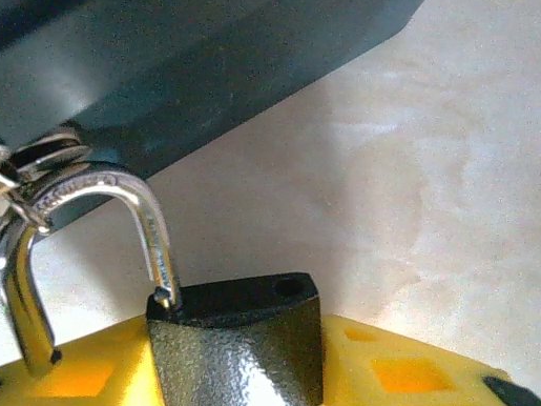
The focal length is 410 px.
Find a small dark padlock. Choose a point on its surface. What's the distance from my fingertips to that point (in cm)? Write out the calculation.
Where the fingertips would meet: pixel (241, 335), depth ≈ 9.3 cm
Small dark padlock: pixel (236, 352), depth ≈ 7.4 cm
Forward = object depth − fingertip depth = 7.4 − 9.3 = -1.9 cm
Right of the fingertips ≈ -0.1 cm
Down from the fingertips ≈ -0.4 cm
Distance = √(forward² + right² + down²) = √((-1.9)² + (-0.1)² + (-0.4)²) = 1.9 cm
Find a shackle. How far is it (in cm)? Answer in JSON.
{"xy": [81, 179], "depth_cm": 5.8}
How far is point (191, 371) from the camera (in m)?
0.07
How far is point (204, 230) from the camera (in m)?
0.10
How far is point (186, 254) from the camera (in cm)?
9.7
